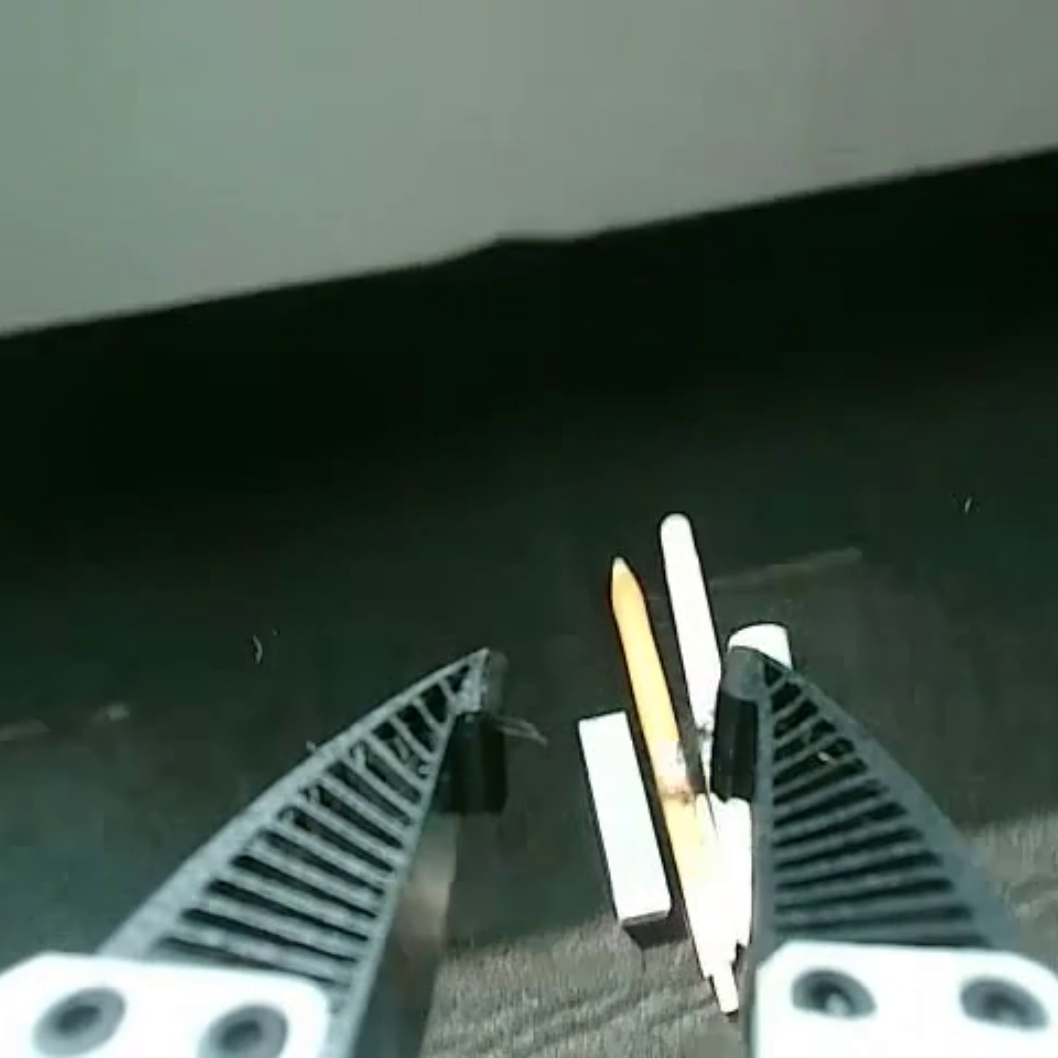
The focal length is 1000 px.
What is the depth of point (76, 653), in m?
0.341
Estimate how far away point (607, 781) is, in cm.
30.9
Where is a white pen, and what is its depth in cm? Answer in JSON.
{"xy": [693, 620], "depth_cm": 33.0}
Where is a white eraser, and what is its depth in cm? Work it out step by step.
Pixel: (618, 823)
Opposite edges: (602, 714), (647, 924)
Size in the image = sqrt((647 - 602)^2 + (924 - 714)^2) = 215 px
Real size: about 6.2 cm
Distance from the camera = focal length * real size / size in the image = 1000 * 6.2 / 215 = 28.8 cm
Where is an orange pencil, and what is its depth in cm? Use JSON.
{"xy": [649, 695], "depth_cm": 32.0}
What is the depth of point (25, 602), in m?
0.350
